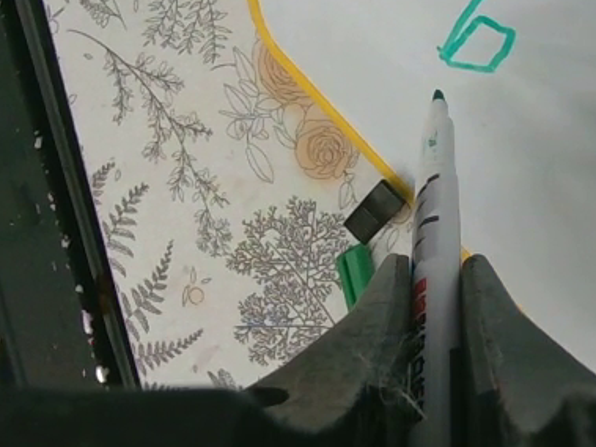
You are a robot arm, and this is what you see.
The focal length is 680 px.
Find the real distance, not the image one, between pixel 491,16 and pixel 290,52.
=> 10.4 centimeters
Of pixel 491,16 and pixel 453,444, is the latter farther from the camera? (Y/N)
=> N
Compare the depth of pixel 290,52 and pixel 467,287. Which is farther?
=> pixel 290,52
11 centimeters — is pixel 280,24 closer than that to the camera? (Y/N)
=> N
